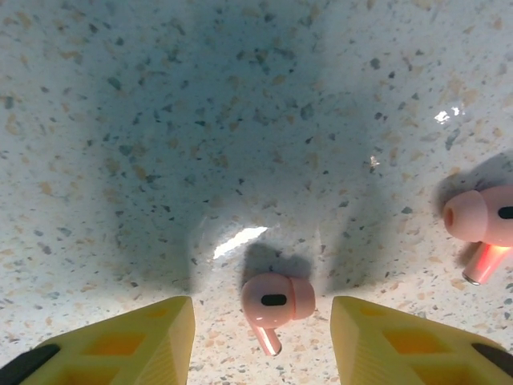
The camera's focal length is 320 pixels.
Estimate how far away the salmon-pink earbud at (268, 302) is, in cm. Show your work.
Real size ≈ 1.6 cm
Opposite edges: (245, 283), (290, 320)
Apparent size = sqrt((290 - 245)^2 + (320 - 283)^2) = 58 px
Distance = focal length * real size / apparent size = 320 * 1.6 / 58 = 8.8 cm
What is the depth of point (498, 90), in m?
0.072
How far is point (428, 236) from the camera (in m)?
0.090
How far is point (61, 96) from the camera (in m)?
0.072
